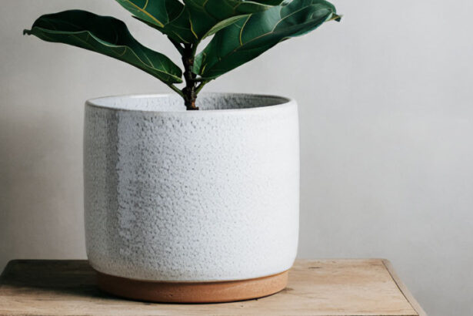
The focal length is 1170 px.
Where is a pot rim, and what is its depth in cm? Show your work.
Position in the image: (163, 95)
Opposite edges: (85, 103), (295, 102)
Size in pixels = sqrt((295 - 85)^2 + (103 - 102)^2) = 210 px
Real size ≈ 22.9 cm
Distance = focal length * real size / size in pixels = 1170 * 22.9 / 210 = 127.6 cm
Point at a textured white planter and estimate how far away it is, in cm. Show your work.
Position in the image: (191, 186)
Opposite edges: (85, 188), (298, 186)
Size in pixels = sqrt((298 - 85)^2 + (188 - 186)^2) = 213 px
Real size ≈ 21.3 cm
Distance = focal length * real size / size in pixels = 1170 * 21.3 / 213 = 117.0 cm
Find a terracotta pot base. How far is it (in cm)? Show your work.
Position in the image: (192, 288)
Opposite edges: (101, 288), (287, 284)
Size in pixels = sqrt((287 - 101)^2 + (288 - 284)^2) = 186 px
Real size ≈ 18.8 cm
Distance = focal length * real size / size in pixels = 1170 * 18.8 / 186 = 118.3 cm
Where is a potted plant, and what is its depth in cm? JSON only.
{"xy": [191, 141], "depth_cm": 116.3}
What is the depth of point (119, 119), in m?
1.182
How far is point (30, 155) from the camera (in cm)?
146.9
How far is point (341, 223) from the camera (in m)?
1.464
